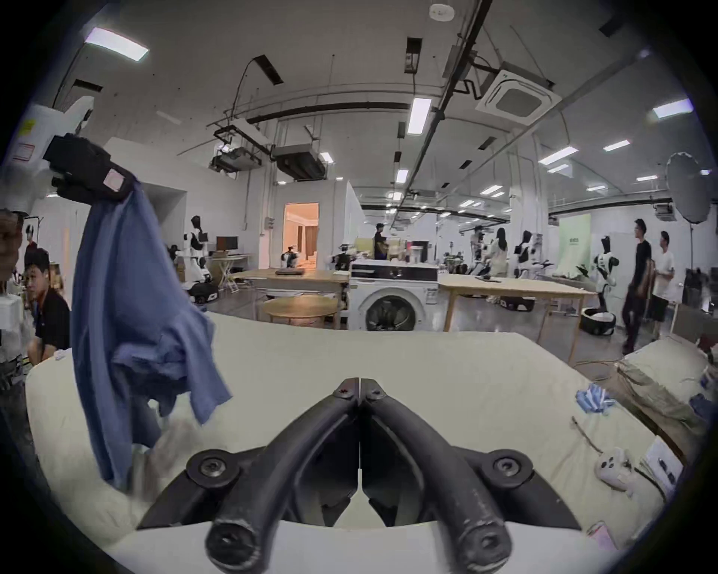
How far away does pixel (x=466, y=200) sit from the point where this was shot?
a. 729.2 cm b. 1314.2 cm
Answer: a
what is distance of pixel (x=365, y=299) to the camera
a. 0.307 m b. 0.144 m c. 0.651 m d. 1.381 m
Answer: d
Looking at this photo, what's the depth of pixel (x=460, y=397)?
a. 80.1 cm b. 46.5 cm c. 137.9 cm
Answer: b
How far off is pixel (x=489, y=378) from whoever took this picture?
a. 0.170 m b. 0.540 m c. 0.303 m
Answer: b
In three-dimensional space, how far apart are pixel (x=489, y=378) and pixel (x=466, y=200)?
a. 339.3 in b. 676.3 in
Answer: a
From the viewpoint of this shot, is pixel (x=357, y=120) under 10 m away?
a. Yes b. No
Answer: a
